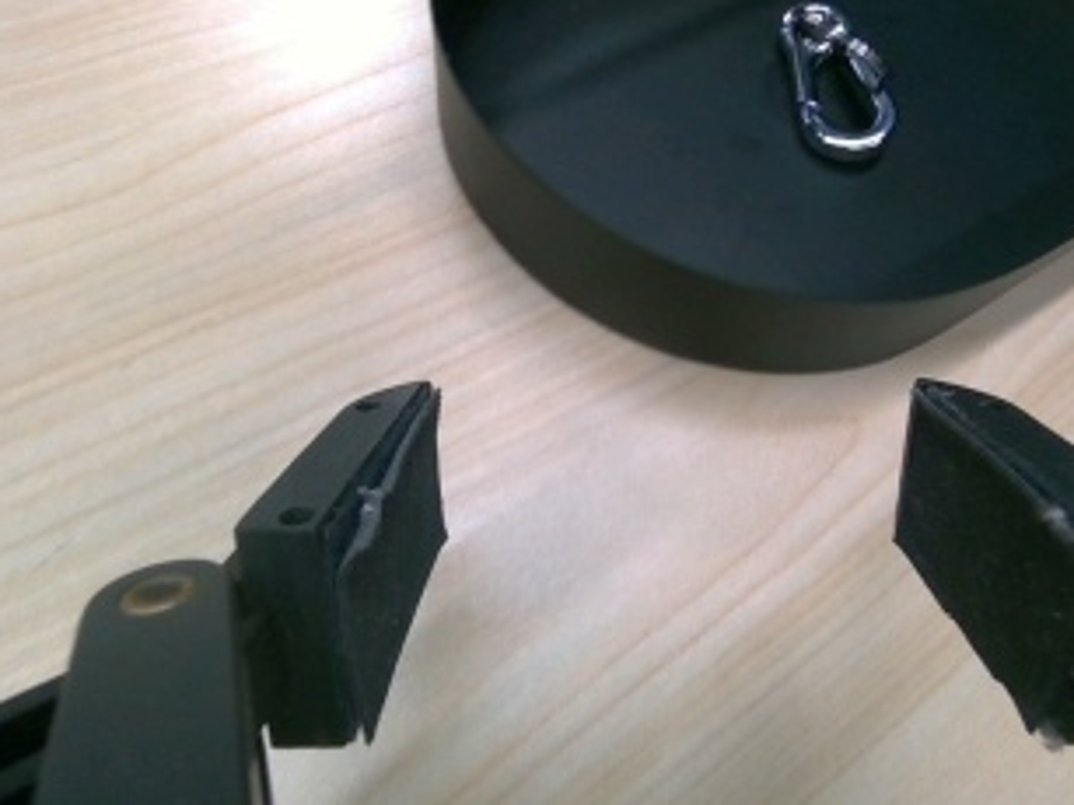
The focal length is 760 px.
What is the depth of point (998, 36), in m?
0.22
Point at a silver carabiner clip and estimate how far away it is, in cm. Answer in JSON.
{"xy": [816, 40], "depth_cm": 20.2}
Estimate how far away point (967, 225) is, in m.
0.19
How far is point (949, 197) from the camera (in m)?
0.19
